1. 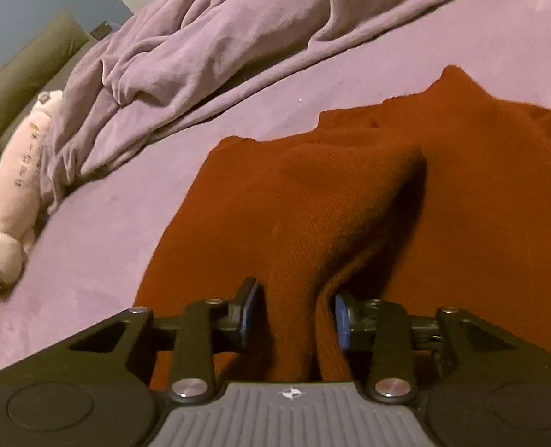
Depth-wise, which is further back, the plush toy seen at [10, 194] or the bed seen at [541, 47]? The plush toy
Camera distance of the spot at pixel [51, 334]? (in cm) 41.3 cm
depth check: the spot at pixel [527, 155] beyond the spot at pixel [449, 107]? No
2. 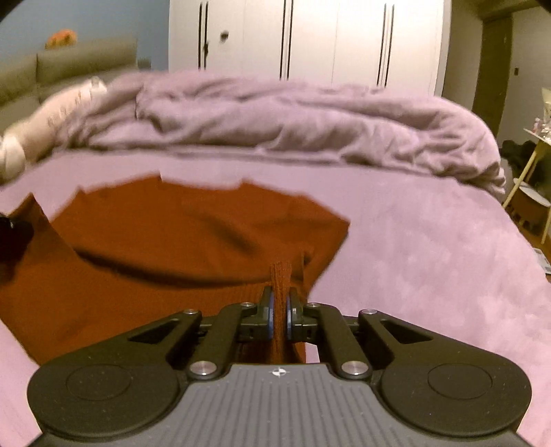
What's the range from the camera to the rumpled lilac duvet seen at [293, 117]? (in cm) 53.1 cm
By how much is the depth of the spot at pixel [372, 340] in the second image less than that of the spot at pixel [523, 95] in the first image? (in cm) 10.6 cm
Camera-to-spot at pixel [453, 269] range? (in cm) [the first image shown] 12.9 cm
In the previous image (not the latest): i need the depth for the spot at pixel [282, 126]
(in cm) 33.7 cm
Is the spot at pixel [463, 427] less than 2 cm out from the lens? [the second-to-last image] No
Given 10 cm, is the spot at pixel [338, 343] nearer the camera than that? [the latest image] Yes
